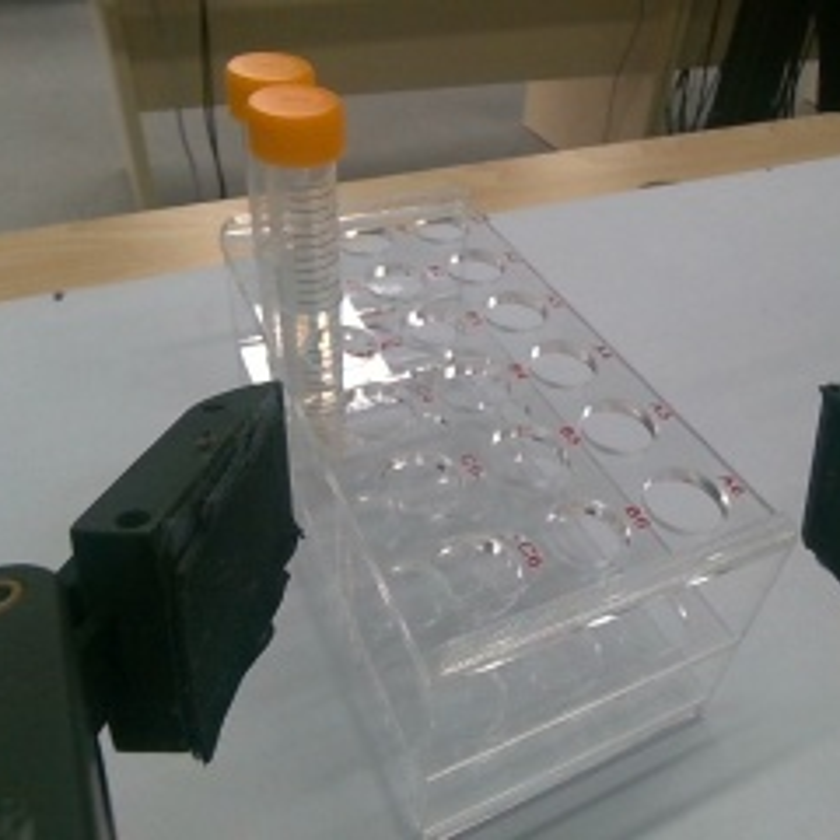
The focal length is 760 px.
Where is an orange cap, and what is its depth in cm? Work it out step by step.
Position in the image: (295, 113)
Edge pixels: (250, 126), (344, 126)
Size in the image = 344 - 250 = 94 px
True size ≈ 2.0 cm
Distance = focal length · true size / size in the image = 760 · 2.0 / 94 = 16.2 cm
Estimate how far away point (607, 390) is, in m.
0.180
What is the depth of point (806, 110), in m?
1.463
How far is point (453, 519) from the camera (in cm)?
14.9
